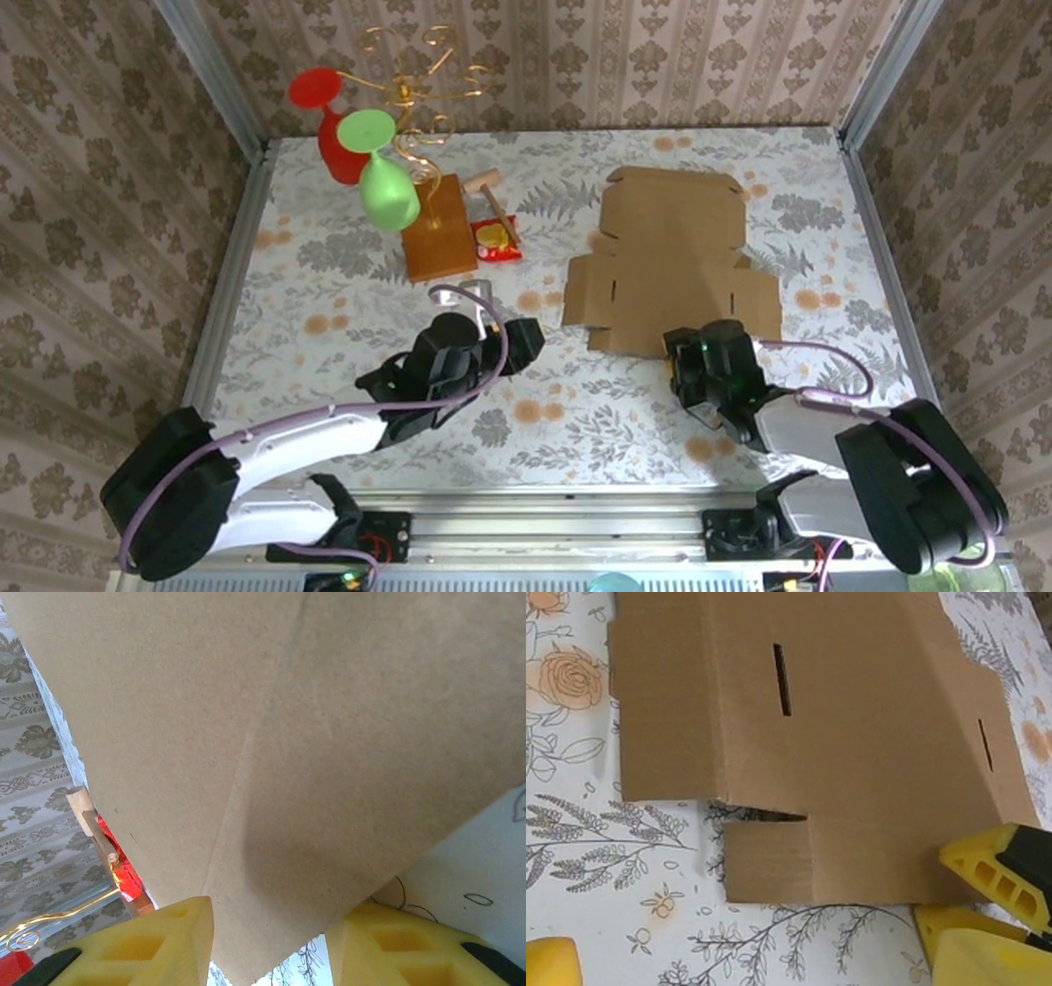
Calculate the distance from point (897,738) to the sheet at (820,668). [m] 0.066 m
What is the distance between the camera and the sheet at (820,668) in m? 0.317 m
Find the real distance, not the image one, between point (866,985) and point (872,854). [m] 0.061 m
